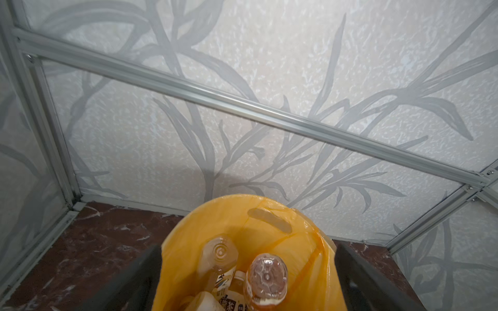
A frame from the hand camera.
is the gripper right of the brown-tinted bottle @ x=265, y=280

no

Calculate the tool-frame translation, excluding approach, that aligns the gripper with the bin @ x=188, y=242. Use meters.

You'd move 0.090 m left and 0.149 m down.

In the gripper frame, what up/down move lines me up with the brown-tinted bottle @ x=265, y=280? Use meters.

It's 0.161 m down.

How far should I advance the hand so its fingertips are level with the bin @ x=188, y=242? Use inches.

4.9 in in the pointing direction.

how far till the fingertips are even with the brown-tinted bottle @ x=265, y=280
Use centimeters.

I'd say 7.9 cm.

